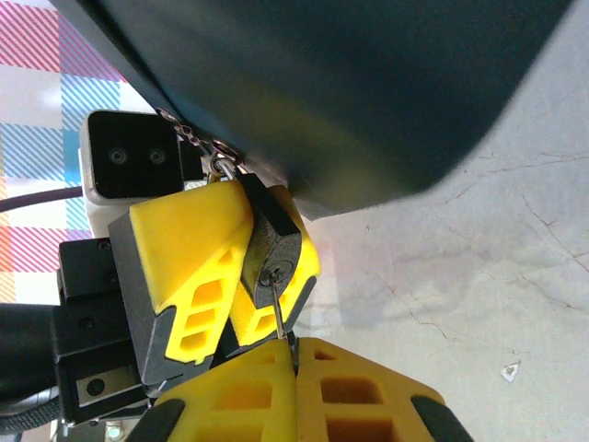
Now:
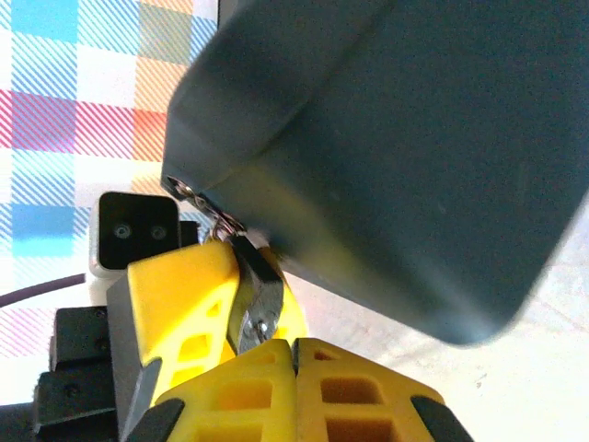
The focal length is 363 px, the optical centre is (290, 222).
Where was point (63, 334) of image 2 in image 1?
[69, 270]
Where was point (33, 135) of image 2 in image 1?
[80, 61]
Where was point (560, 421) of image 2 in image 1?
out of view
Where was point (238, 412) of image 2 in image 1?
on the gripper
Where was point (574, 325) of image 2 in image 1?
out of view
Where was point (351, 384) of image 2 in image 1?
on the gripper
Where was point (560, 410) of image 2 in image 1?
out of view
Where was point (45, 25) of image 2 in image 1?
out of view
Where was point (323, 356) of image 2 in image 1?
on the gripper
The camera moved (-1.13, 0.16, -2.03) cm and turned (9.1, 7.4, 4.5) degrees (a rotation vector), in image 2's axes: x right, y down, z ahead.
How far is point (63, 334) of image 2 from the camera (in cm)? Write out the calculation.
Same point in image 1: (69, 270)
Lens distortion: small
Corrected for the turn = (69, 270) rotated by (-9.1, -7.4, -4.5) degrees = (-5, 360)
Parallax in x = -5 - 63 = -68 px
Pixels from centre = -5 - 290 = -295 px
Depth = (focal length * move right - pixels from centre * move ahead) / parallax = (363 * (-1.13) - (-295) * (-2.03)) / (-68) = (-410.19 - 598.85) / (-68) = -1009.04 / (-68) = 14.8 cm
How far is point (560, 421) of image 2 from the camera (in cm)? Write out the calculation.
Same point in image 1: out of view, so can't triangulate
Estimated depth ≈ 13.2 cm
